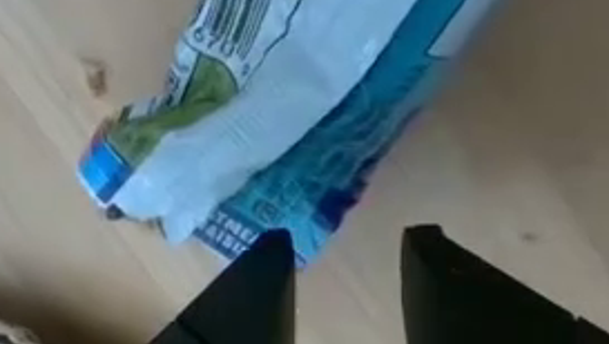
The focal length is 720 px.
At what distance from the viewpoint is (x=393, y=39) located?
0.302 ft

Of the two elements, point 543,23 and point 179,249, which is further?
point 179,249

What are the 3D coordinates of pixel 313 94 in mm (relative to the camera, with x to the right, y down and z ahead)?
(1, -11, 98)

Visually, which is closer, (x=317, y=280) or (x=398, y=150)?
(x=398, y=150)

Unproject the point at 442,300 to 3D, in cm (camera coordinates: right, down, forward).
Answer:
(1.6, 1.5, 8.5)

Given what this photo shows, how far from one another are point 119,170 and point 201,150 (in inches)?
0.63

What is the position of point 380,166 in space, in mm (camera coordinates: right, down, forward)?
(13, -1, 127)

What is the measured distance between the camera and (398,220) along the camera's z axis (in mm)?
132

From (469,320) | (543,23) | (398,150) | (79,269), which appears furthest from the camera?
(79,269)

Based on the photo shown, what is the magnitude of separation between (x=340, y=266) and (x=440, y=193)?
3.0 cm

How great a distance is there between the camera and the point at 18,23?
14.5cm

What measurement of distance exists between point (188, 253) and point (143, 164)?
55 mm

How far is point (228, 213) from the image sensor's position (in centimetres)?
11.5

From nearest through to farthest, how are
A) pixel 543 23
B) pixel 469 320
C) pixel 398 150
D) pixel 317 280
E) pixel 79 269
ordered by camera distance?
pixel 469 320 < pixel 543 23 < pixel 398 150 < pixel 317 280 < pixel 79 269

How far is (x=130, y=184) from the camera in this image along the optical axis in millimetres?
113

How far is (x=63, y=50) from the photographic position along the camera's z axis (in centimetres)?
14.3

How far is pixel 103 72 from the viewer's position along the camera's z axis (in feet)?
0.466

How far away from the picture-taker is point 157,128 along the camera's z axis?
0.358 feet

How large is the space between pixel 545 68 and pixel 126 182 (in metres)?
0.065

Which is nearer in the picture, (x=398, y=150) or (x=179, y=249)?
(x=398, y=150)

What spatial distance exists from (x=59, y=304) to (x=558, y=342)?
0.158 metres

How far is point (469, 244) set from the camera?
0.128 metres

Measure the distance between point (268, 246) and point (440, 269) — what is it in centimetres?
2.3
